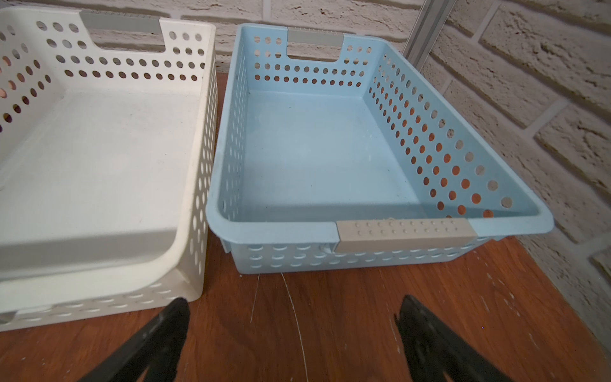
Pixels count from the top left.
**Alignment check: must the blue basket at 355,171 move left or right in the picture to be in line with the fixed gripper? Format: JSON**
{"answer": "left"}

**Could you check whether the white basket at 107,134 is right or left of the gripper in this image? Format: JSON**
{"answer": "left"}

